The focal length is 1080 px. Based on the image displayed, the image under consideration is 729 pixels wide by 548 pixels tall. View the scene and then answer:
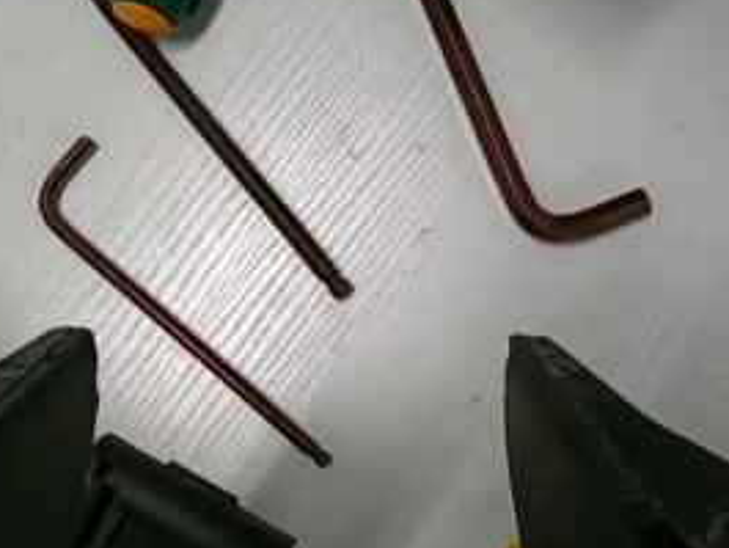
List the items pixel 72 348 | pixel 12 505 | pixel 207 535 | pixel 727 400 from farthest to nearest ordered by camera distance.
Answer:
pixel 727 400
pixel 207 535
pixel 72 348
pixel 12 505

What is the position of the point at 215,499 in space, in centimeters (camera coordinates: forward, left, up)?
(24.1, 3.3, -5.0)

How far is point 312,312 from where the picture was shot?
0.388m

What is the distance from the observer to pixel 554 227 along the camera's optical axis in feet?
1.255

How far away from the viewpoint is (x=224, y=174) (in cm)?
39.2

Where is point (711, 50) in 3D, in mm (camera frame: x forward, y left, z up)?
(388, -124, 80)

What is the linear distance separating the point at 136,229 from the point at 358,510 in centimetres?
12.8

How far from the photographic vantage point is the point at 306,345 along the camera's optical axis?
0.387 meters

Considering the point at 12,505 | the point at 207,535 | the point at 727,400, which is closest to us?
the point at 12,505

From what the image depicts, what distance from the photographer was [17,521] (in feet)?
0.376

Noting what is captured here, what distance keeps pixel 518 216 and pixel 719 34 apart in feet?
0.324

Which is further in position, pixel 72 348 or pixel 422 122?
pixel 422 122

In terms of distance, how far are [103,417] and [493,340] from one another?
0.467 ft

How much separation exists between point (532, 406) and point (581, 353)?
10.26 inches

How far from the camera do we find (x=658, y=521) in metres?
0.083

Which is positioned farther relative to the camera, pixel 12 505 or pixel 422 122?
pixel 422 122

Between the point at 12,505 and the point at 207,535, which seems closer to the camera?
the point at 12,505

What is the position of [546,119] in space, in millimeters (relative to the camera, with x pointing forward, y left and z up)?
(389, -65, 56)

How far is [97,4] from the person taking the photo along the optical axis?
39.5 centimetres

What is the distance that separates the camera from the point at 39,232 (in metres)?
0.394

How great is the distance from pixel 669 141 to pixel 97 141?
20.8 centimetres

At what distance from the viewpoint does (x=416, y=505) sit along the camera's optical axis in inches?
15.02

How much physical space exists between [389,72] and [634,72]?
0.289 feet
